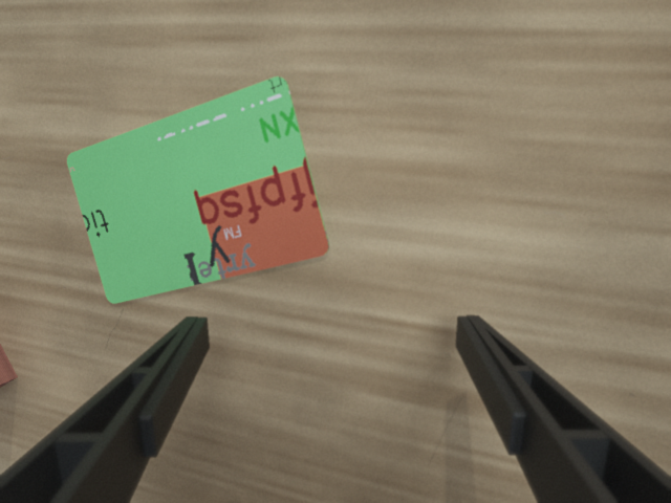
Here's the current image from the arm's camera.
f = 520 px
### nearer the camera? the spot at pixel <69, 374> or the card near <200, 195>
card near <200, 195>

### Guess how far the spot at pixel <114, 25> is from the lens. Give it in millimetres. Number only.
165

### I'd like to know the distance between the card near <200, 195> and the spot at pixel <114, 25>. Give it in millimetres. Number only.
61

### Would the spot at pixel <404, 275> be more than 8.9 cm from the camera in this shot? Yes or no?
yes

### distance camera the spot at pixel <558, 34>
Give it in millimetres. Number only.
126

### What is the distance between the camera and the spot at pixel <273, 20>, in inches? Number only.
5.8

